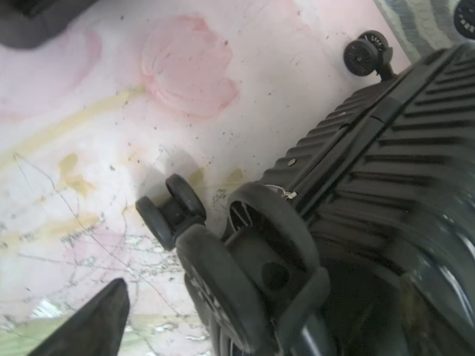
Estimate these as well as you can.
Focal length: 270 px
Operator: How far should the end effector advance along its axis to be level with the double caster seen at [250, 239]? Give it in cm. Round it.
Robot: Approximately 2cm
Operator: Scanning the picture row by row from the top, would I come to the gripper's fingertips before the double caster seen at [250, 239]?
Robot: No
